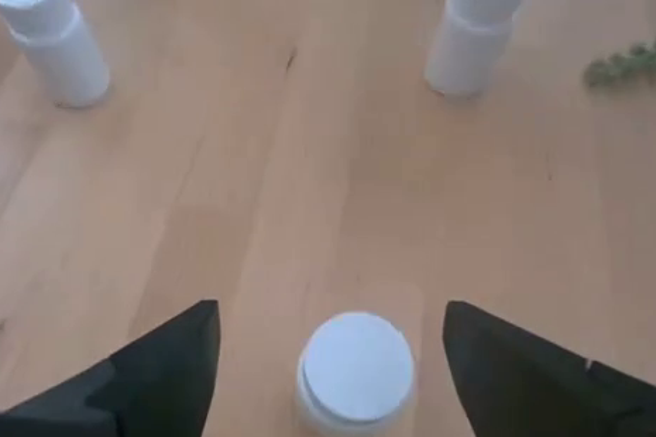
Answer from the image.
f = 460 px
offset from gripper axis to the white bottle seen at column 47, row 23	Left: 14 cm, then up: 9 cm
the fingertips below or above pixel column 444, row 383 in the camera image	Above
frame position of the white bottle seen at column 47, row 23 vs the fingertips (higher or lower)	Higher
